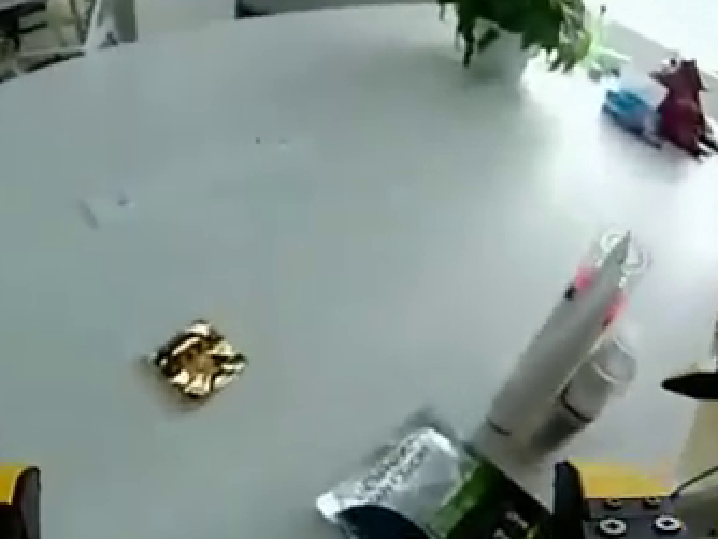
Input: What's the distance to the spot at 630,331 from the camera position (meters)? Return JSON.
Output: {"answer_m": 0.435}
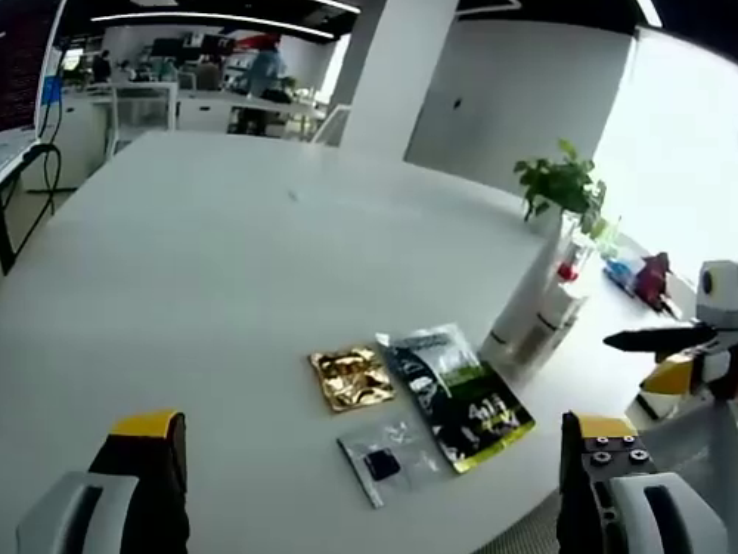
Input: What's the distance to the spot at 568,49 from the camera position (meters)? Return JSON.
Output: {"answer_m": 1.872}
